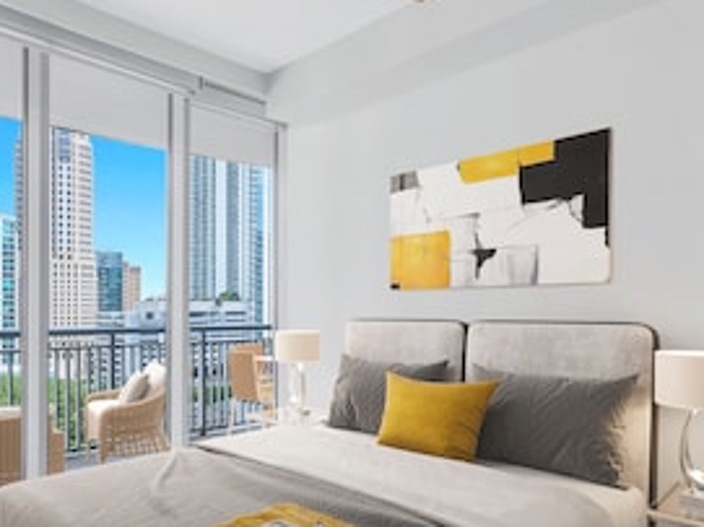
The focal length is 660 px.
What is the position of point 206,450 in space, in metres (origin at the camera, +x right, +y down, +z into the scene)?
(-0.68, 0.86, 2.90)

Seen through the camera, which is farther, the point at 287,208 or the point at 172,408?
the point at 287,208

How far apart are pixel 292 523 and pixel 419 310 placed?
2259 mm

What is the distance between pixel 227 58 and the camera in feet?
14.8

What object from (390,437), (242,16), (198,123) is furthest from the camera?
(198,123)

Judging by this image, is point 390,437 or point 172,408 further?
point 172,408

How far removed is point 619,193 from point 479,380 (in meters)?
1.07

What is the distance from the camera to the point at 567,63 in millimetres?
3532

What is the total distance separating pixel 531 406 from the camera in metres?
2.99

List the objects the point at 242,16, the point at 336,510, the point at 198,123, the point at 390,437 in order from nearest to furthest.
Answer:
1. the point at 336,510
2. the point at 390,437
3. the point at 242,16
4. the point at 198,123

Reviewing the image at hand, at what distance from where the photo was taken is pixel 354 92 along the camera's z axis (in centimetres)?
431

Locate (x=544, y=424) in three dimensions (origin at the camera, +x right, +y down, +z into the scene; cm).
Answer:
(77, 69, 291)

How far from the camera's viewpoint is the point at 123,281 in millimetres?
4613

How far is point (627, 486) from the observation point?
2.87m

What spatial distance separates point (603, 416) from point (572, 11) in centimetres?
182

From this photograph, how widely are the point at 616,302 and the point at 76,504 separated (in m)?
2.52

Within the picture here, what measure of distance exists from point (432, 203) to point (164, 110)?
6.08 feet

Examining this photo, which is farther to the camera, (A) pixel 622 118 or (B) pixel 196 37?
(B) pixel 196 37

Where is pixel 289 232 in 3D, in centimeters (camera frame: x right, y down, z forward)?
(-52, -22, 502)

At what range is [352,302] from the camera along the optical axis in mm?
4489

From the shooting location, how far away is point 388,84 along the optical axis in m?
4.17

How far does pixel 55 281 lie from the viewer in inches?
149

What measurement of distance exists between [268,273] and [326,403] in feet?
3.94
